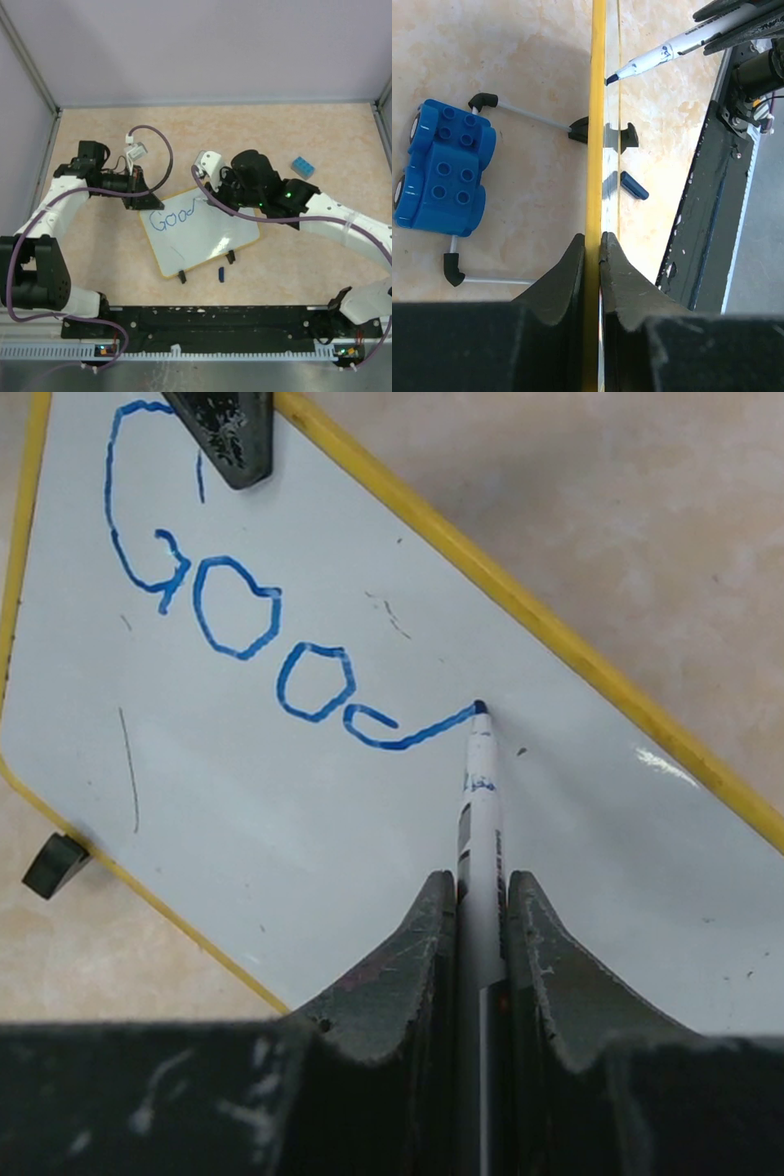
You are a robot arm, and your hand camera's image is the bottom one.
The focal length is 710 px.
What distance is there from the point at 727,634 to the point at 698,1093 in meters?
0.358

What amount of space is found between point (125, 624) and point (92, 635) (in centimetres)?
1.7

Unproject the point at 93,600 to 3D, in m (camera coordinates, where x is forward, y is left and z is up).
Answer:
(0.235, 0.090, 0.057)

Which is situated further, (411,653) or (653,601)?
(653,601)

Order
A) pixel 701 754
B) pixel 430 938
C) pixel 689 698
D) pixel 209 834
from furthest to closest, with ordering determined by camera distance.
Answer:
pixel 689 698
pixel 209 834
pixel 701 754
pixel 430 938

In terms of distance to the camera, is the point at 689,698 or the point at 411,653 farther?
the point at 689,698

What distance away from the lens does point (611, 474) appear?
0.351m

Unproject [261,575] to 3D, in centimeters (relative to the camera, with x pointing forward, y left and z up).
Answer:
(19.7, 3.4, 5.6)

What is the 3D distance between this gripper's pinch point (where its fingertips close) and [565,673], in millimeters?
55

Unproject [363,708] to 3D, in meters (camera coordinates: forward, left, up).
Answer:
(0.201, 0.007, 0.021)

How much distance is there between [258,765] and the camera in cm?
23.4

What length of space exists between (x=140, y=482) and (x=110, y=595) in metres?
0.041

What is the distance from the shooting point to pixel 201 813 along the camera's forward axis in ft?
0.863

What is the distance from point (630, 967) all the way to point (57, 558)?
0.213 meters

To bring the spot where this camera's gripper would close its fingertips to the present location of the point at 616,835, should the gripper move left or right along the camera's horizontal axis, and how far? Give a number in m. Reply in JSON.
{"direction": "right", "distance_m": 0.038}

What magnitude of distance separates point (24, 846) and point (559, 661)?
0.905 ft

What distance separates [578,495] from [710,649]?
10.4cm

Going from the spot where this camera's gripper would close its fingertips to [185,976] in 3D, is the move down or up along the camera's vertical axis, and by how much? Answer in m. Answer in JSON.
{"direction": "down", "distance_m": 0.065}

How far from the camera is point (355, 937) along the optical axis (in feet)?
0.833

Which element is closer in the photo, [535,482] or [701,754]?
[701,754]

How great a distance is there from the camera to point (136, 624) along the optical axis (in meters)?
0.231

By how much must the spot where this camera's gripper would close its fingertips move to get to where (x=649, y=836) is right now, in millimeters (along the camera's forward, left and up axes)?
(27, -45, 8)

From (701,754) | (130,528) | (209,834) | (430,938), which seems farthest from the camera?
(209,834)

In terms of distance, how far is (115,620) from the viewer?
0.771ft

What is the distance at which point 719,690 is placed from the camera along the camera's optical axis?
335mm

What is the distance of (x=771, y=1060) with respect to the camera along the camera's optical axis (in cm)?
3.0

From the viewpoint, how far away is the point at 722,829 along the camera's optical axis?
163mm
